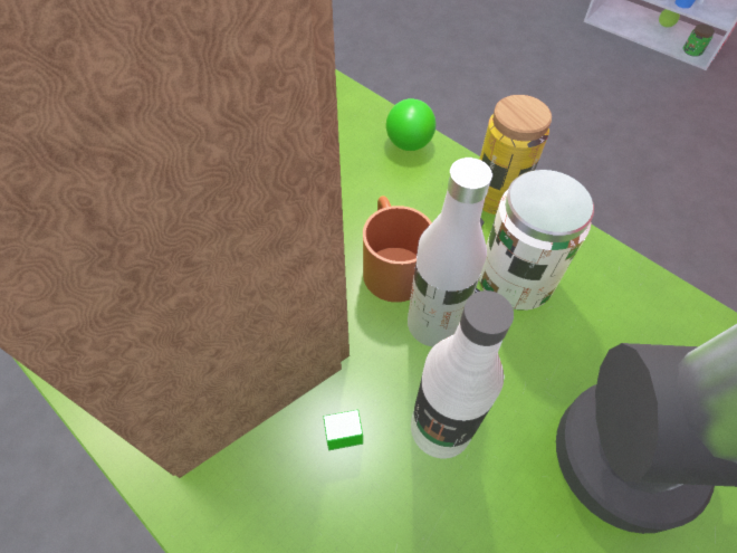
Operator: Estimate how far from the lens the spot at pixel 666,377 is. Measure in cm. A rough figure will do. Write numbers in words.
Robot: thirty-five centimetres
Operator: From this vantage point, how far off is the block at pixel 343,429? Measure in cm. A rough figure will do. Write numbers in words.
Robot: forty-eight centimetres
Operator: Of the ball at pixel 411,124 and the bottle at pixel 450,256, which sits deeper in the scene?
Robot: the ball
